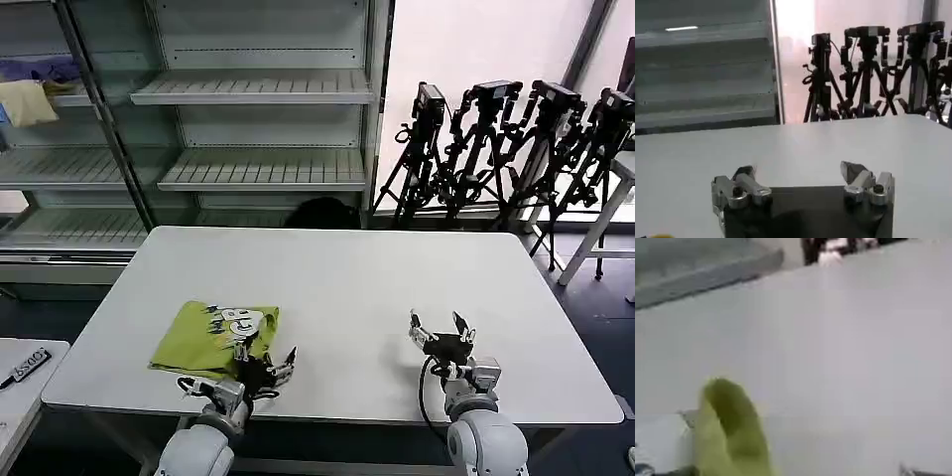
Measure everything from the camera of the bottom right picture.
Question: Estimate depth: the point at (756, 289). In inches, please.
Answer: 23.5 in or so.

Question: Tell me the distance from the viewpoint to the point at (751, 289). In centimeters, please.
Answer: Roughly 60.0 cm.

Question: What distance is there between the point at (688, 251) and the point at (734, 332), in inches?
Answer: My estimate is 31.1 in.

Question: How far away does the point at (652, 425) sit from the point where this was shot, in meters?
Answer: Depth: 0.315 m.

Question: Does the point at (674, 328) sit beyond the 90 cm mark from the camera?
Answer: nope

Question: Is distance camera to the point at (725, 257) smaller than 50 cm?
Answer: nope

